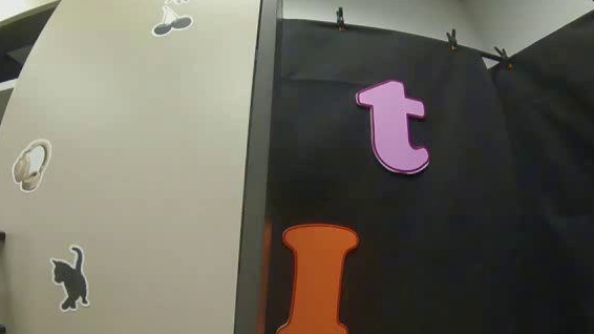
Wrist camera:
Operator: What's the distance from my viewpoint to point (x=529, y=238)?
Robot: ~670 mm.
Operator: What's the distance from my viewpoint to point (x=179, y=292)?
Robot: ~211 mm.
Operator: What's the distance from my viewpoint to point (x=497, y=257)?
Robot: ~675 mm.
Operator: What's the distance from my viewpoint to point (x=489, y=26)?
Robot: ~1369 mm.
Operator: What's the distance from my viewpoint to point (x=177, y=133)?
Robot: ~250 mm.
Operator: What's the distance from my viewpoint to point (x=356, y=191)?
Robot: ~728 mm.
